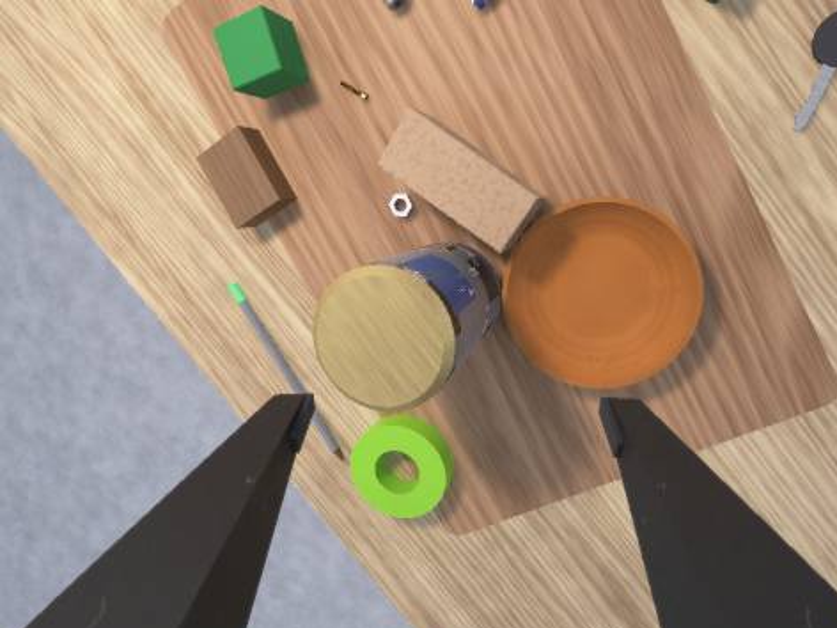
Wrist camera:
How far is the key from the end effector fingertips? Reply in plain English. Answer: The distance from the fingertips to the key is 28.1 centimetres.
The can — how far ahead of the fingertips along the approach axis? Reply in plain English. Answer: The fingertips would draw level with the can after a forward move of 10.5 centimetres.
Which way is the bowl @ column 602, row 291 from the gripper, left or right? Reply in plain English. Answer: Relative to my fingers, the bowl is on my right.
how much do we translate the arm in the plane perpendicular to the gripper's axis to target the cube @ column 261, row 54
Reply in plain English. Answer: Getting the TCP in line with the cube @ column 261, row 54 takes 11.0 centimetres left and 4.9 centimetres up.
